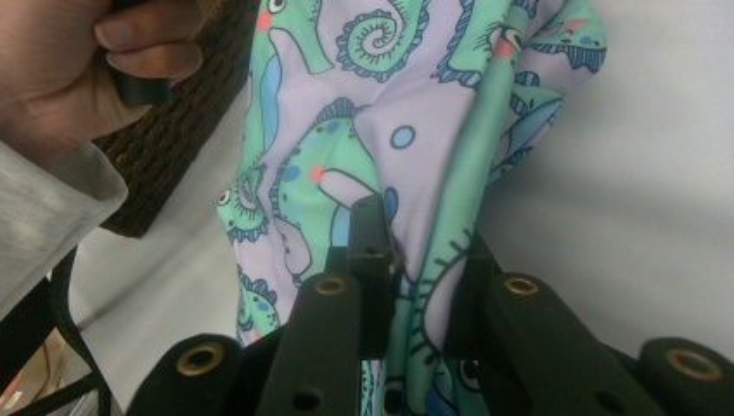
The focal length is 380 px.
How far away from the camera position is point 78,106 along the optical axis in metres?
0.170

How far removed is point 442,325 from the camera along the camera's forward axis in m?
0.077

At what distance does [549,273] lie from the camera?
0.150m

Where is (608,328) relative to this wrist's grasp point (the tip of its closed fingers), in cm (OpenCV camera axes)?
(7.8, 3.7, 2.1)

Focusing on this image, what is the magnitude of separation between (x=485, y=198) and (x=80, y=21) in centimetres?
18.9

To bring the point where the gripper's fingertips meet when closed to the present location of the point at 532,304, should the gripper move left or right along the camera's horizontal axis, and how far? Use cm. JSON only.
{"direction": "right", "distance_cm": 2.0}

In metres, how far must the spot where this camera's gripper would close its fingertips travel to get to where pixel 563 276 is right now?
0.079

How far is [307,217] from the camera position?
11.5 centimetres

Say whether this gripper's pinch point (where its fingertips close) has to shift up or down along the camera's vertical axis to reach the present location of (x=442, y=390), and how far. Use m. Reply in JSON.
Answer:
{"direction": "down", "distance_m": 0.032}

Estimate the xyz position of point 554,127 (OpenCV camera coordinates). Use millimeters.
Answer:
(90, -38, 178)

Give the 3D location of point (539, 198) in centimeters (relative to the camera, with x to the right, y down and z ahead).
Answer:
(7.6, -0.4, 16.5)

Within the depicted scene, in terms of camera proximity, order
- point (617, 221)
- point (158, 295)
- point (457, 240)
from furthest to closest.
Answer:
point (158, 295), point (617, 221), point (457, 240)

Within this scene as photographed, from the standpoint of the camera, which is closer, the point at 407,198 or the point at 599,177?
the point at 407,198

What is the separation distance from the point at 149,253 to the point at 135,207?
0.042 m

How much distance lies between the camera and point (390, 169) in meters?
0.087

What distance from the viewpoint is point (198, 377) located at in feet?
0.178

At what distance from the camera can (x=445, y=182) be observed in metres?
0.082

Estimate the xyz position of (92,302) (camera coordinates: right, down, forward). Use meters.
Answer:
(-0.232, 0.080, 0.316)

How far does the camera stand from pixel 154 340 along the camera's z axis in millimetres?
257

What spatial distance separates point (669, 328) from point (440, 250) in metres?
0.102

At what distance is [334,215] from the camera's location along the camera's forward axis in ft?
0.356

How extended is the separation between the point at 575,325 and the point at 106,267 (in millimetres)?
378

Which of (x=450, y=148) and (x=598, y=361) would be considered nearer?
(x=598, y=361)

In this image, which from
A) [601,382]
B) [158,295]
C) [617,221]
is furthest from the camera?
[158,295]

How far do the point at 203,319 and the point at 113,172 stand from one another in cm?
10.7

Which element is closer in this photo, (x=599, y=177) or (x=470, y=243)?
(x=470, y=243)

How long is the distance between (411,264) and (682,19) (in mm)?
202
